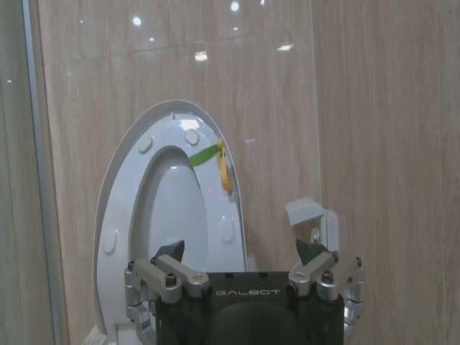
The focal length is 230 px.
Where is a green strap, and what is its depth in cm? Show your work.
Pixel: (205, 154)
Edges: (191, 163), (218, 147)
Size in the image = √((218 - 191)² + (163 - 147)²) = 31 px
Real size ≈ 7.8 cm
Depth = focal length × real size / size in the image = 230 × 7.8 / 31 = 57.9 cm
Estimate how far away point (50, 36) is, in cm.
94.0
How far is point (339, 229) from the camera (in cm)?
70.8
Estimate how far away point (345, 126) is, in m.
0.639
